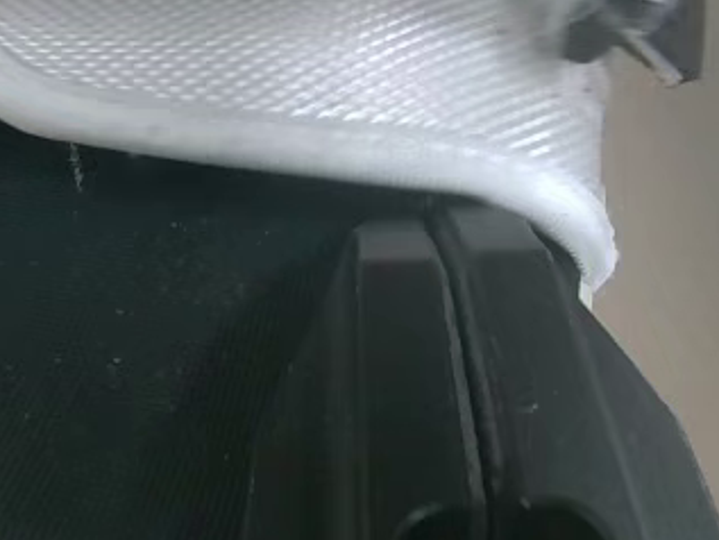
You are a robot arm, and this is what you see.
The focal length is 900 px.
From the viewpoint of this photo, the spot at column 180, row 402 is 3.6 inches away.
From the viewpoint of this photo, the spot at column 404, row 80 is 3.7 inches away.
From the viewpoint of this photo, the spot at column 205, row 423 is 3.5 inches away.
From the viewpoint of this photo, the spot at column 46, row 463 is 3.5 inches away.
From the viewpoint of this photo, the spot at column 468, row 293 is 2.7 inches away.
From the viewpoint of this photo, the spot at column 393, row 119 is 3.6 inches away.
